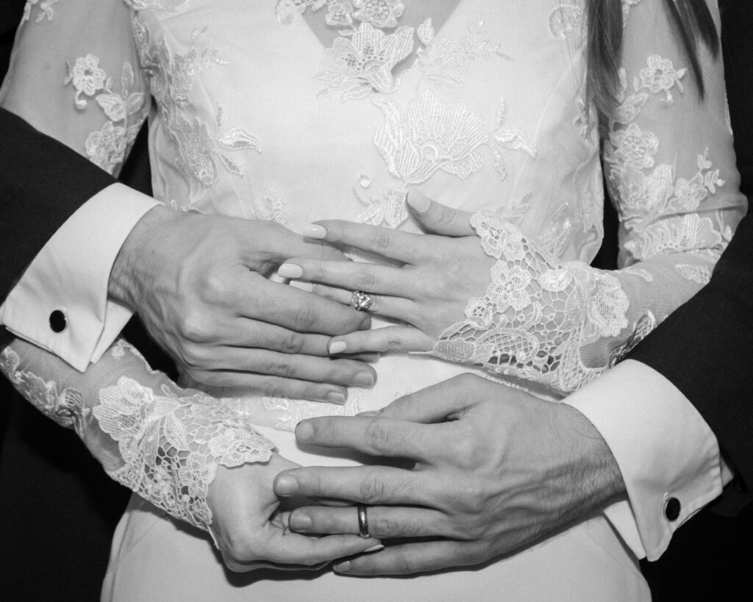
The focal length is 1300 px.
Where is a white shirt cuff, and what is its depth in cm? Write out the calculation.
Position in the image: (652, 453)
Edge pixels: (625, 361), (668, 543)
Size in the image = √((668 - 625)² + (543 - 361)²) = 187 px
Real size ≈ 10.5 cm
Depth = focal length · real size / size in the image = 1300 · 10.5 / 187 = 73.0 cm
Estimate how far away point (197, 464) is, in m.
0.704
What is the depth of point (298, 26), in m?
0.751
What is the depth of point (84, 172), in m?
0.757
